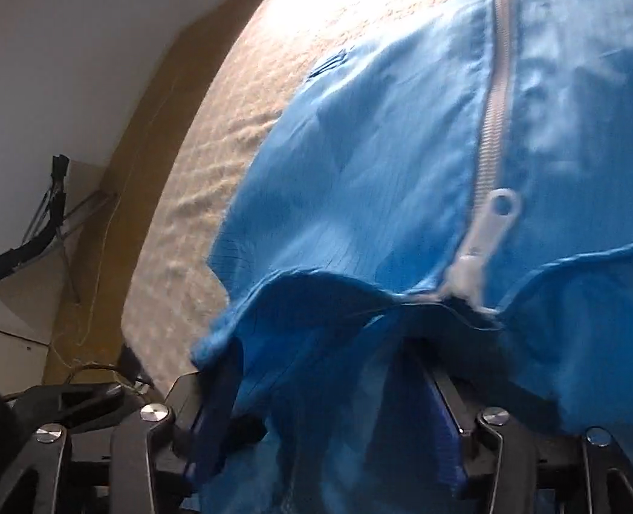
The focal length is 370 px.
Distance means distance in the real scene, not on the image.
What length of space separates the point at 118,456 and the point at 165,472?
1.1 centimetres

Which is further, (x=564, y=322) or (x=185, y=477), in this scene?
(x=564, y=322)

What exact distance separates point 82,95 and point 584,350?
2674 millimetres

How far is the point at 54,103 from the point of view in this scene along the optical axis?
5.975 feet

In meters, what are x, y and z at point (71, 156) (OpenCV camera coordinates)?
(-1.616, -0.650, 2.020)

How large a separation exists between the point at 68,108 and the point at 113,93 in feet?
1.09

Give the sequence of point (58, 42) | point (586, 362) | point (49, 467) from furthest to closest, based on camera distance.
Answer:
1. point (58, 42)
2. point (586, 362)
3. point (49, 467)

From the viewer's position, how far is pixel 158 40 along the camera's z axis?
2.13 metres

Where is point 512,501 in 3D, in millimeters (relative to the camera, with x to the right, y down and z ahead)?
(35, 44, 49)

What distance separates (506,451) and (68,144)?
265.1 centimetres

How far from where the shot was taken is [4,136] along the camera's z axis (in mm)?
1635

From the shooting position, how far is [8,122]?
1.63 m

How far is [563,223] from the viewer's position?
94 millimetres

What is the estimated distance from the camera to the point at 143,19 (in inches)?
77.98

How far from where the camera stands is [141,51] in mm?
2093

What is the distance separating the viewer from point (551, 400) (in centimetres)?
8.6

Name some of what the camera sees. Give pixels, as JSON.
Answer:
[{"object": "zipper", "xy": [496, 79]}]

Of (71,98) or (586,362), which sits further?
(71,98)
